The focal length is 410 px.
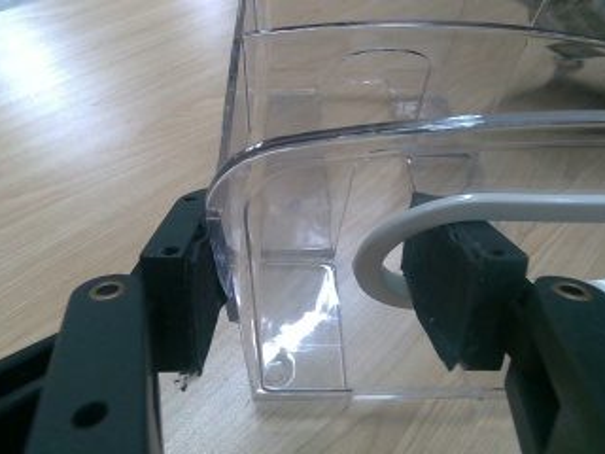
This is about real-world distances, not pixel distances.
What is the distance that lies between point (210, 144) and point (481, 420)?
0.742ft

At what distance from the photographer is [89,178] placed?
258 mm

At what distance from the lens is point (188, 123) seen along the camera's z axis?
297 millimetres

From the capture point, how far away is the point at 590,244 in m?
0.244

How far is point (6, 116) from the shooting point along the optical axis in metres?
0.294

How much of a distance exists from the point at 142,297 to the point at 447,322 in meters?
0.064

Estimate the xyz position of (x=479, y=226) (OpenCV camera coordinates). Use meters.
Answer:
(0.038, 0.000, 0.090)

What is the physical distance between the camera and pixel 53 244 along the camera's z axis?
22.5 cm

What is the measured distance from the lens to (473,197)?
88mm

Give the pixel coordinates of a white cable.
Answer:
(551, 207)

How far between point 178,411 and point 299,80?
0.248 metres

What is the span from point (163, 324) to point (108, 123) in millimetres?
260

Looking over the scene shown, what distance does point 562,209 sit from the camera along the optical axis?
0.283ft

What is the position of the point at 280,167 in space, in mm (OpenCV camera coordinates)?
(-5, -12, 86)

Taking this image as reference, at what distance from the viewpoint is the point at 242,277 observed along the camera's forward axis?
0.101 meters

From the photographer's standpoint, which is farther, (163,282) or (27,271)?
(27,271)

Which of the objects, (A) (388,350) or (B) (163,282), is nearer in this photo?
(B) (163,282)

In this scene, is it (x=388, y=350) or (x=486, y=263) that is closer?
(x=486, y=263)
